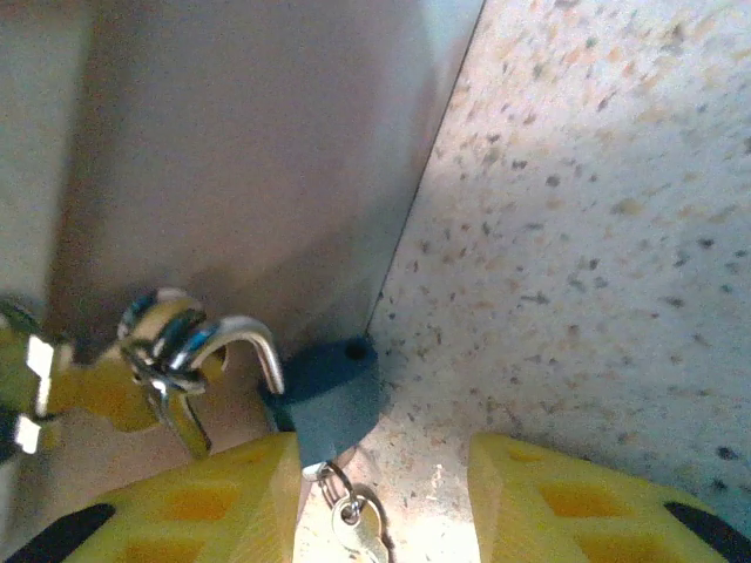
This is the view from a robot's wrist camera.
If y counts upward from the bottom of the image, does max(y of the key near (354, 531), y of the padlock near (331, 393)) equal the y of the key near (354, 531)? no
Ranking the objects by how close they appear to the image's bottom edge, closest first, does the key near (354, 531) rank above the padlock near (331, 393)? yes
